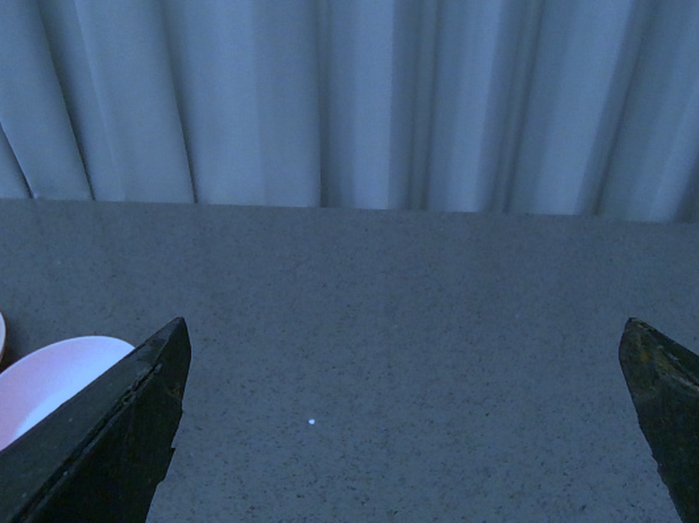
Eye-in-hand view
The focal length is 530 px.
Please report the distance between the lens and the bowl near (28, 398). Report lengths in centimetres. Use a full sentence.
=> In camera coordinates, the bowl near (28, 398) has a depth of 40.9 cm.
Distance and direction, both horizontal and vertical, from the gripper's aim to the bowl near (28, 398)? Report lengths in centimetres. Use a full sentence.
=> Aligning the claw with the bowl near (28, 398) in the tool frame takes 26.3 cm to the left and 26.2 cm down.
